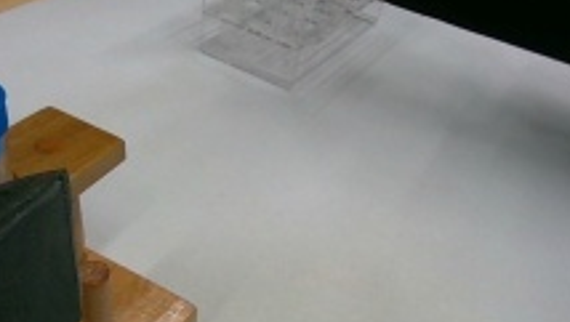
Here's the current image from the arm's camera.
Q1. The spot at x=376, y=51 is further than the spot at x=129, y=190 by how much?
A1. The spot at x=376, y=51 is 17 centimetres farther back.

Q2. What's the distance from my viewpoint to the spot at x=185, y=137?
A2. Approximately 35 centimetres.

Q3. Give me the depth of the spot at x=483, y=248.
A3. The camera is 31 centimetres from the spot at x=483, y=248.

